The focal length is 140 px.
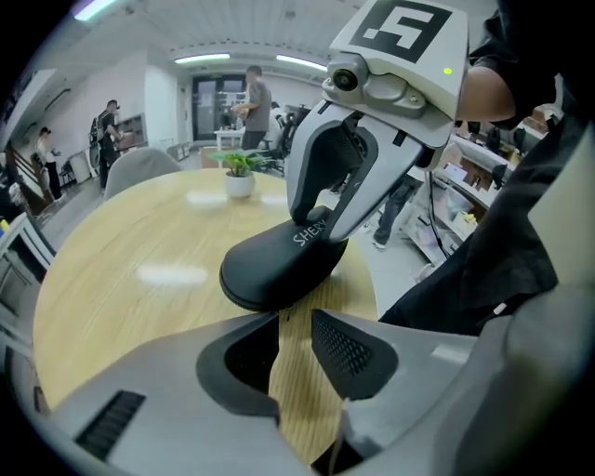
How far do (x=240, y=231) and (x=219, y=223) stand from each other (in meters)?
0.039

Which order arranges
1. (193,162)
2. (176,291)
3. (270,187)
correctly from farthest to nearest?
(193,162)
(270,187)
(176,291)

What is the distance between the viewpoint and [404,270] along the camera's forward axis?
1.249 meters

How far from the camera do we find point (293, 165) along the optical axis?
111mm

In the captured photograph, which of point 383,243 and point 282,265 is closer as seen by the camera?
point 282,265

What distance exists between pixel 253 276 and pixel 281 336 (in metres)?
0.060

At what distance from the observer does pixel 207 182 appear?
0.975ft

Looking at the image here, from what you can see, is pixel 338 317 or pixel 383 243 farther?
pixel 383 243

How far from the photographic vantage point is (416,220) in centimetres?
154.7

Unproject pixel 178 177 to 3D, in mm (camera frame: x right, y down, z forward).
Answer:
(-332, -178, 307)

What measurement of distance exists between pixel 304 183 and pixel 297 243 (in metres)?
0.050

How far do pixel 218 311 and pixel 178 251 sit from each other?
0.322 feet

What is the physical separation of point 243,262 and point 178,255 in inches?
4.35

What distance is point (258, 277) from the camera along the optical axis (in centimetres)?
9.2

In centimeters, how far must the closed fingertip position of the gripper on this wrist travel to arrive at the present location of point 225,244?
12.5

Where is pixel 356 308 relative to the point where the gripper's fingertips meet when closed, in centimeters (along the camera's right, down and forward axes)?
(5.6, 1.9, 2.5)

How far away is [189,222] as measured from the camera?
7.27 inches

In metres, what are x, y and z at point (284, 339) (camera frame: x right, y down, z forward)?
(-0.010, 0.083, 0.103)

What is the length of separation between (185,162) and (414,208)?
478.4 cm

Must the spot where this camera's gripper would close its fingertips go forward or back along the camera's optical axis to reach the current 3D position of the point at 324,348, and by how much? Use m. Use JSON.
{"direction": "back", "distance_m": 0.020}

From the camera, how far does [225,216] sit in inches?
8.34

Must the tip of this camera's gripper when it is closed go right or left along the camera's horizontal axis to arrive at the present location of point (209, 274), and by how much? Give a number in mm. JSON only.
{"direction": "left", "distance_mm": 100}

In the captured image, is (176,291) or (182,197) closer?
(176,291)

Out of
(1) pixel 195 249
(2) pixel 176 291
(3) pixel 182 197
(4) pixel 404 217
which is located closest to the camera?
(2) pixel 176 291

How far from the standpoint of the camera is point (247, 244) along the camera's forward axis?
110 mm

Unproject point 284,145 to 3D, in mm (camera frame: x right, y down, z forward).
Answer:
(-226, -1727, 2272)

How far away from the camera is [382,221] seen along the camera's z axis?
52.42 inches
